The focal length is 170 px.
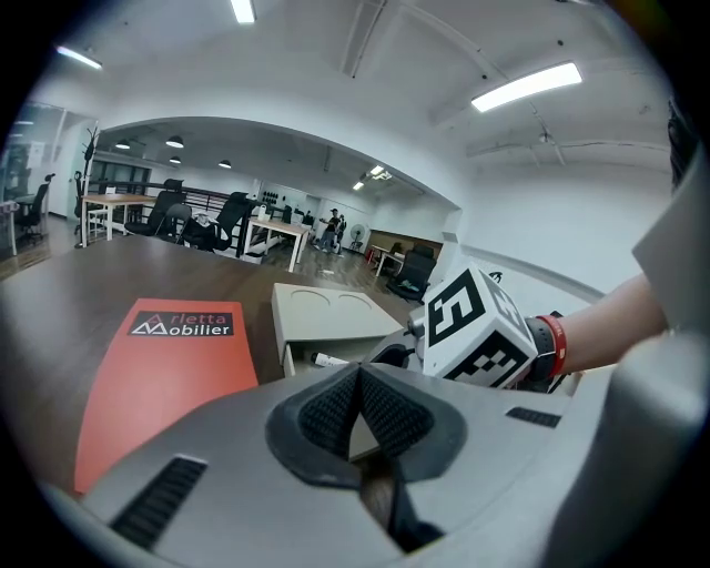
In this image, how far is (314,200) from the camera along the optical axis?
499.1 centimetres

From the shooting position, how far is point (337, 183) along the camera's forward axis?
4758mm

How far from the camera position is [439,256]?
10.038ft

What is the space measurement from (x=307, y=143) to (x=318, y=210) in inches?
80.37

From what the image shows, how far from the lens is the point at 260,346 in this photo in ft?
0.74

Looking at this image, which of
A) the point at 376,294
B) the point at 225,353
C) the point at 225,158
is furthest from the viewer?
the point at 225,158

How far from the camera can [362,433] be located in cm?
15.1

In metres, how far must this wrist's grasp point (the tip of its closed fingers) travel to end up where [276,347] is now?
0.19

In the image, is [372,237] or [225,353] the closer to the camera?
[225,353]

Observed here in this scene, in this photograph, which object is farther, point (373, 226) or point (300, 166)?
point (373, 226)

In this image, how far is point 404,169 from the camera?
6.999 ft

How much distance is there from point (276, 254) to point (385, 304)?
3.27 metres

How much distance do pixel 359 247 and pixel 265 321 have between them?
5.48m

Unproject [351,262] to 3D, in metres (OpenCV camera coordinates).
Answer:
(-0.118, -0.610, 4.992)

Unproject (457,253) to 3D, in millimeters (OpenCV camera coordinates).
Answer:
(1853, -527, 2724)

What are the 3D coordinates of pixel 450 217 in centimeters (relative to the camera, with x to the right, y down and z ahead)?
(177.8, -120.1, 274.2)

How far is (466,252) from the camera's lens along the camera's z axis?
2648 millimetres

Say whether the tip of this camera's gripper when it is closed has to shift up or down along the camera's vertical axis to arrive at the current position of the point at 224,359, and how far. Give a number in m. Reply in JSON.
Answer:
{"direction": "down", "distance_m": 0.029}

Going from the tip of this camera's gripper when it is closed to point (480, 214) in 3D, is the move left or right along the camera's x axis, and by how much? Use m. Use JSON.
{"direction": "right", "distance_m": 2.109}

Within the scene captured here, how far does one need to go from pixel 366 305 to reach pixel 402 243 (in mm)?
4544

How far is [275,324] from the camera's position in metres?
0.27

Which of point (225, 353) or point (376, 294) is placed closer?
point (225, 353)

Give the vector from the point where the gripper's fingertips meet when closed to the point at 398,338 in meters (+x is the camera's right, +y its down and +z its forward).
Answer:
(0.042, 0.012, 0.074)

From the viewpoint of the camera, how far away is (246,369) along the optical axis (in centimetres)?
14.4

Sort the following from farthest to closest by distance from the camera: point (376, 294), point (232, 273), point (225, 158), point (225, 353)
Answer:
point (225, 158) > point (376, 294) > point (232, 273) > point (225, 353)

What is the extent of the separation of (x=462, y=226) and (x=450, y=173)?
936 mm

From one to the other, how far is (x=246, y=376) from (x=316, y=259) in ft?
13.26
